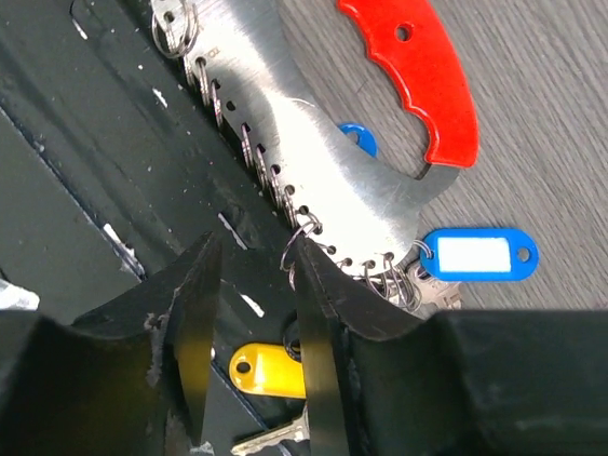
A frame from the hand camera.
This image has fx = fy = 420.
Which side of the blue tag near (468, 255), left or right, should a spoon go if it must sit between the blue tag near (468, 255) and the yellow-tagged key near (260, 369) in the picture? left
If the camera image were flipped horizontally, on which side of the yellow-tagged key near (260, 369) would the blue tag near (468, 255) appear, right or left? left
